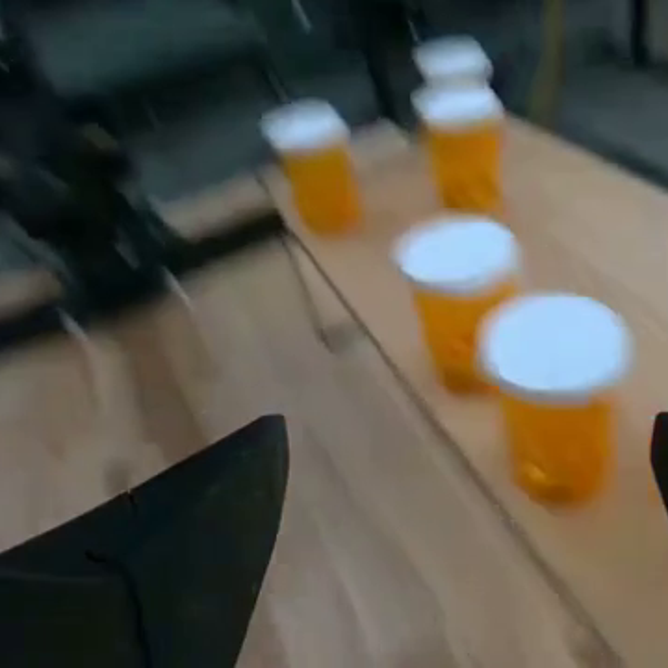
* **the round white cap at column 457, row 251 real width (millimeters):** 48
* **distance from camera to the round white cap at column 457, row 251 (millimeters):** 234
